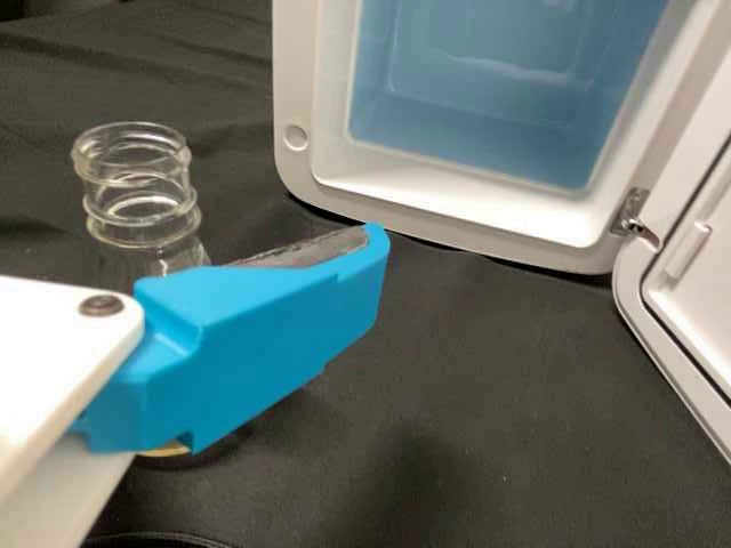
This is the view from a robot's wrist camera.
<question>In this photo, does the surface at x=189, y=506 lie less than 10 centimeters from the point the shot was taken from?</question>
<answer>no</answer>
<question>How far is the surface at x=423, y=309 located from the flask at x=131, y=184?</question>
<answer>Between the surface at x=423, y=309 and the flask at x=131, y=184, the distance is 19.9 centimeters.</answer>
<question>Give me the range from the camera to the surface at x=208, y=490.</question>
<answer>The surface at x=208, y=490 appears at a camera distance of 21.7 centimeters.</answer>
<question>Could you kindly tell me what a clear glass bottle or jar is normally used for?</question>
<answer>It is normally used for holding and storing liquids or other contents.</answer>
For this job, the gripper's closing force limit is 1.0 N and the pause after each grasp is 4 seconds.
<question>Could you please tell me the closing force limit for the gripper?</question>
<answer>The gripper's closing force limit is 1.0 N.</answer>
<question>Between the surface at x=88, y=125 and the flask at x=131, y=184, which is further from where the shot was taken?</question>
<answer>When the flask at x=131, y=184 and the surface at x=88, y=125 are compared by camera distance, the farther is the surface at x=88, y=125.</answer>
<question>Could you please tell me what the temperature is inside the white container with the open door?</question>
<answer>I'm sorry, but I can't tell its temperature from a photo.</answer>
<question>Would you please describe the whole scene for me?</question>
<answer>A blue gripper finger attached to a white part reaches in from the left, in front of a clear glass vessel. At the upper right is a white box-like appliance with a bluish interior and its door open. Everything rests on a black cloth.</answer>
